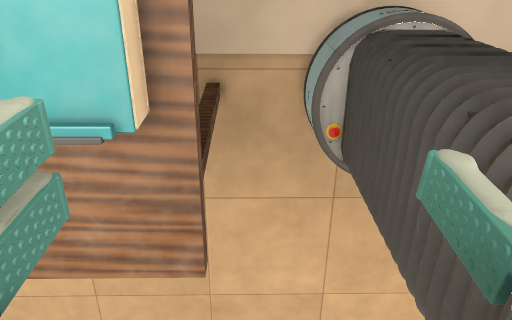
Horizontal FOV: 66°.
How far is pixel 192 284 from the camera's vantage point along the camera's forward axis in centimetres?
172.9

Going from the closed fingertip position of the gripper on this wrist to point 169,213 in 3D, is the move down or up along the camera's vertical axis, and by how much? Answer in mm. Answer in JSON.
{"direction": "down", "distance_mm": 72}

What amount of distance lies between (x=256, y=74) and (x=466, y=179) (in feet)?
4.104

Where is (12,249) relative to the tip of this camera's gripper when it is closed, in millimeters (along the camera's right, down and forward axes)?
(-61, 22, -26)

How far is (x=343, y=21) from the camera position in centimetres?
125.1

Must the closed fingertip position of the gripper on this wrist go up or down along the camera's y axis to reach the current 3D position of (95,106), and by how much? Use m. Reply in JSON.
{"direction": "up", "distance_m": 0.057}

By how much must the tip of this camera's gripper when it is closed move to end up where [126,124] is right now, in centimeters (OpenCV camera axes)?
(-13.2, -4.0, 28.7)

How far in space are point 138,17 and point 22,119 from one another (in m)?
0.365

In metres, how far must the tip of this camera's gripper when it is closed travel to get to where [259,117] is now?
1.272

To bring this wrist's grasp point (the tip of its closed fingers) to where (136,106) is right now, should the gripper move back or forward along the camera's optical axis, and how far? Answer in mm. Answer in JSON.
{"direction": "forward", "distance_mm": 296}

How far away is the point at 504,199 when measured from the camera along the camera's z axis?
10.6cm

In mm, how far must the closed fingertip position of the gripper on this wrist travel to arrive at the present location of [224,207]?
1442

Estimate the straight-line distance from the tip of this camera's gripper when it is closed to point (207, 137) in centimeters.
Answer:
79.3

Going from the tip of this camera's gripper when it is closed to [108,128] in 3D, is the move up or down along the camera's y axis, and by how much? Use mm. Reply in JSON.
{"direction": "up", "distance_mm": 35}

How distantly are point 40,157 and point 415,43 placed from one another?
3.023ft

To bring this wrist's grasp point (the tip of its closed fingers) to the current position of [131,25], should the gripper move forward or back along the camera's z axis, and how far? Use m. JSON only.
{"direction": "forward", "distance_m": 0.278}

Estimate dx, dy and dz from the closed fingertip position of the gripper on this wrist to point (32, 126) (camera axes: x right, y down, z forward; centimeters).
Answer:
(-6.0, -1.2, -1.8)

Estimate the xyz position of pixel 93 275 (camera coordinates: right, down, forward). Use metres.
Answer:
(-0.246, 0.175, 0.602)

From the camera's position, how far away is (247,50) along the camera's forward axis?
128.5cm

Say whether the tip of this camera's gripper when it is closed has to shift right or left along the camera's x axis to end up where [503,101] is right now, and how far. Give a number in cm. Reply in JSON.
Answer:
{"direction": "right", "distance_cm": 32.6}
